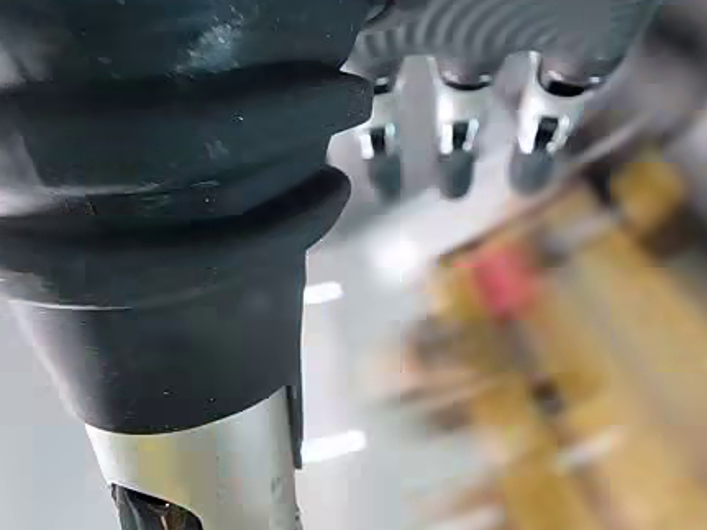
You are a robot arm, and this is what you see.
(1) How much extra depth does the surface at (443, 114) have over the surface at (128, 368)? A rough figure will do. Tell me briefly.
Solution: Roughly 8 centimetres farther from the camera.
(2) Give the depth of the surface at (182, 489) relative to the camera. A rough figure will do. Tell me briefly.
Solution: Around 8 centimetres.
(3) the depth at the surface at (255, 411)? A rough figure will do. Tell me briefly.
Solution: 8 centimetres from the camera.
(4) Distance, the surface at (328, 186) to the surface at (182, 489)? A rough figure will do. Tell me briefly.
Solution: Estimated: 5 centimetres.
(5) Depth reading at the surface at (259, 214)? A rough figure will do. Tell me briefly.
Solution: Approximately 7 centimetres.
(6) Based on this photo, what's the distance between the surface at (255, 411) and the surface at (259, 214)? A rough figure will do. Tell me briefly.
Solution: They're about 3 centimetres apart.
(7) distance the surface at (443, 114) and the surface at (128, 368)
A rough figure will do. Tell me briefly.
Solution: Just about 12 centimetres.
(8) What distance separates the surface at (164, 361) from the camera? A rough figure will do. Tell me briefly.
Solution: Its depth is about 7 centimetres.
